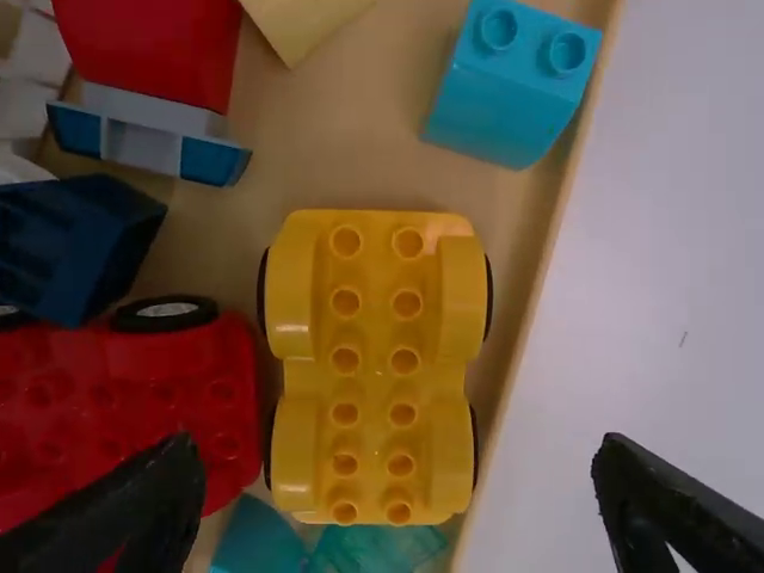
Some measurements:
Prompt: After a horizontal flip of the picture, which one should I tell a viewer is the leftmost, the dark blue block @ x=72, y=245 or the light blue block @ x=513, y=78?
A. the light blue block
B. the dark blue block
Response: A.

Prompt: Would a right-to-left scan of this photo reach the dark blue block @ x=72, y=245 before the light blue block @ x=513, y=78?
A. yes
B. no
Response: B.

